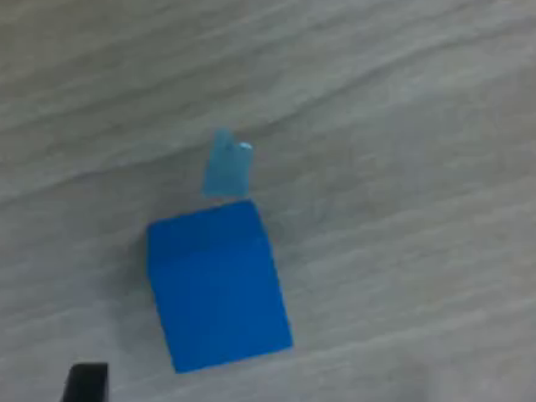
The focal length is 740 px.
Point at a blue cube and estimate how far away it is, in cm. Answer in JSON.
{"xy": [212, 272], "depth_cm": 15.0}
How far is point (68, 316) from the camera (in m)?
0.181
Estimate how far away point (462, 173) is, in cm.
17.2
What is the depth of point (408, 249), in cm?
17.6
